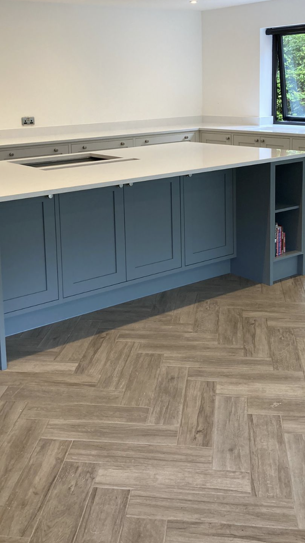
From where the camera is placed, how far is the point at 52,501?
203 cm

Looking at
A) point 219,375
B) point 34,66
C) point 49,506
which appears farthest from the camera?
point 34,66

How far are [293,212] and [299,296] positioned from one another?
639mm

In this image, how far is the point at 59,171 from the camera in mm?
3326

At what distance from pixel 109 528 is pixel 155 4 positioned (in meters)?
5.59

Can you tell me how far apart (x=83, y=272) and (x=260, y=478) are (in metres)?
1.58

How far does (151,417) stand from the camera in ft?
8.31

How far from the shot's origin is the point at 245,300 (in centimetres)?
380

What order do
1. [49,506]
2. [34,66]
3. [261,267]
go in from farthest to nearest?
[34,66], [261,267], [49,506]

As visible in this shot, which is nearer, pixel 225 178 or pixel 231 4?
pixel 225 178

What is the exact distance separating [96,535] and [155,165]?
2.18 metres

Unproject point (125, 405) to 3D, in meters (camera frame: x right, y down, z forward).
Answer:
(-0.12, 0.56, 2.63)

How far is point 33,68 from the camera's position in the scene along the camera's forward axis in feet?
19.1

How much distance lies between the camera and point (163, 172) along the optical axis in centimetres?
327

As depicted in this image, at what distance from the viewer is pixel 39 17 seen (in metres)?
5.73

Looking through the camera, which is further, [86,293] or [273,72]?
[273,72]

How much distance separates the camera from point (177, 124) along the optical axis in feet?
23.4

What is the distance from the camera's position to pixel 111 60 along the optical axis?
6.40 meters

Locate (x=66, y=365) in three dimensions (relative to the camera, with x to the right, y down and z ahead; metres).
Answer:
(-0.42, 0.45, 2.99)

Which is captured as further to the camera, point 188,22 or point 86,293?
point 188,22

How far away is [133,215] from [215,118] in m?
4.13

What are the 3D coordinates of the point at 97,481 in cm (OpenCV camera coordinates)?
(-19, 70, 214)

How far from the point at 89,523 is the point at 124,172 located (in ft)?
6.28
